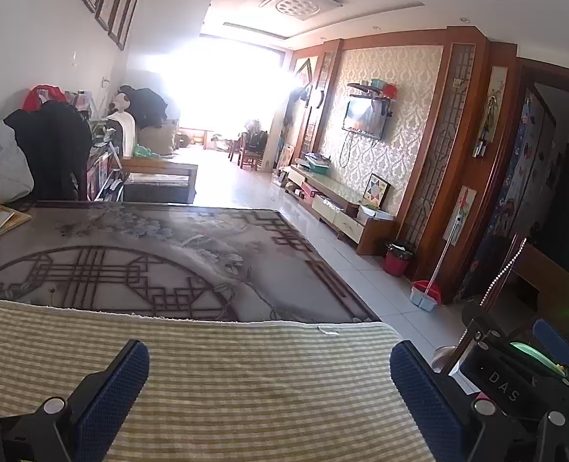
1. Is there a dark patterned table in this image?
Yes.
